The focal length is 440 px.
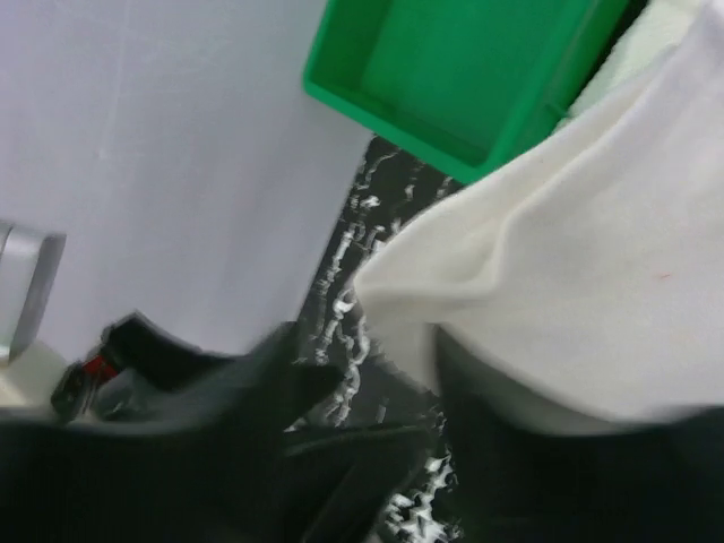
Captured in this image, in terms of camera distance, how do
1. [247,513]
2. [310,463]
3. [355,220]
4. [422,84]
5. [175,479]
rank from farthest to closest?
[355,220]
[422,84]
[310,463]
[247,513]
[175,479]

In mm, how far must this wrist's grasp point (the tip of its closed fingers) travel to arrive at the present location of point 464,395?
63

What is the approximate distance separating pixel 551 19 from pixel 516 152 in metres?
0.116

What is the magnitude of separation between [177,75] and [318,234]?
0.204 m

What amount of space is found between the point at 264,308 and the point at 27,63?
1.082 ft

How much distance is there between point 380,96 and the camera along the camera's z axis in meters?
0.427

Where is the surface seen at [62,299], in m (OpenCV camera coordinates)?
(-0.282, 0.021, 0.408)

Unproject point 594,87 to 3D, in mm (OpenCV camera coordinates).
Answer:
(147, -121, 282)

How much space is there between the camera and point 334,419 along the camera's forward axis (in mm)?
456

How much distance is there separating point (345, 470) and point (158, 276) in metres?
0.366

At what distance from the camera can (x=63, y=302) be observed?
41.0cm

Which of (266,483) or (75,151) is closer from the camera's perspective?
(266,483)

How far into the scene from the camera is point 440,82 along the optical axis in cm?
37.4

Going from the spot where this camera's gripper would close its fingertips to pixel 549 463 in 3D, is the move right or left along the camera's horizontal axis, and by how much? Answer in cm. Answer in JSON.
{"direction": "right", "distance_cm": 2.2}

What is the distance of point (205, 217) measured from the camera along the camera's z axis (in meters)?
0.445

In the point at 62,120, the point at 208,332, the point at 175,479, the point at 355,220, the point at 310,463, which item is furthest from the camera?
the point at 208,332

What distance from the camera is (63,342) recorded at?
1.413 ft

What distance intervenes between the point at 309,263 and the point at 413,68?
8.97 inches

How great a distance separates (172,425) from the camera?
0.222 ft

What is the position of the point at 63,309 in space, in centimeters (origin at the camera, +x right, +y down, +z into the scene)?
(-28.6, 3.1, 41.4)

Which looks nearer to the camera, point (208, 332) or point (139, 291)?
point (139, 291)

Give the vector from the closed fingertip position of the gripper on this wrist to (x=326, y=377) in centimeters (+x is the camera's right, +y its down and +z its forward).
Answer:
(-2.1, 3.9, 10.6)

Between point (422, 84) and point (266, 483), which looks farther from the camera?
point (422, 84)

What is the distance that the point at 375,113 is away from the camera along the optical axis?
0.359 meters

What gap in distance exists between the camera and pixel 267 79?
0.406 m

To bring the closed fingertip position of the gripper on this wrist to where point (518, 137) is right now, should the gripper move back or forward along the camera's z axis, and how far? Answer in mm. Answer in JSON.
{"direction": "forward", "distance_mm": 110}

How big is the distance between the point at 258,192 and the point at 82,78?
17.9 cm
